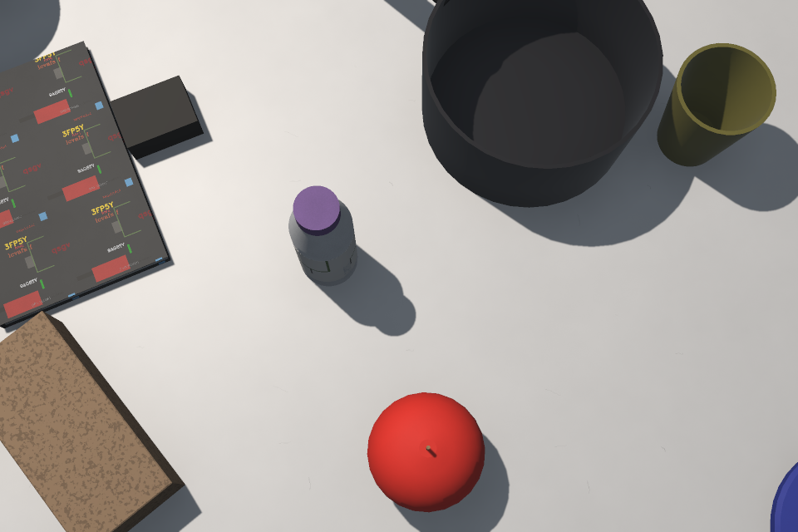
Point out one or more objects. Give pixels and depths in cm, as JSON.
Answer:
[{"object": "bottle", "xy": [323, 236], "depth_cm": 63.2}, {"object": "pot", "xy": [536, 92], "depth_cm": 77.3}]

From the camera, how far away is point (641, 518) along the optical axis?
0.696 metres

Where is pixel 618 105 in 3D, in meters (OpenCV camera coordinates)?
(0.174, -0.127, 0.770)

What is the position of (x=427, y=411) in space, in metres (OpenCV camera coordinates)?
(0.019, 0.097, 0.646)

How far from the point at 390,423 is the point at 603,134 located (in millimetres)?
292

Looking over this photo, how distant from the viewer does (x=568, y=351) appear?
0.726 meters

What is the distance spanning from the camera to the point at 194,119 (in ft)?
2.435

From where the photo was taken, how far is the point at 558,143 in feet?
2.501

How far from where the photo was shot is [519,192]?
71.7cm

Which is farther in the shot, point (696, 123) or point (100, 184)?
point (100, 184)

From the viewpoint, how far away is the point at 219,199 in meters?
0.754

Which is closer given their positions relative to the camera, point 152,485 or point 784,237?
point 152,485

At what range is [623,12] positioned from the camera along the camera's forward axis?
2.355 feet

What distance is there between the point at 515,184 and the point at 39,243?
0.361 meters

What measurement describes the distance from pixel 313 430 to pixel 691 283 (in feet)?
1.007

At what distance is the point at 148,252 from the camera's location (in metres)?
0.731

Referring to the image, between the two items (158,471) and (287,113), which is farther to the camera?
(287,113)

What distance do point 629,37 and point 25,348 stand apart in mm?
496
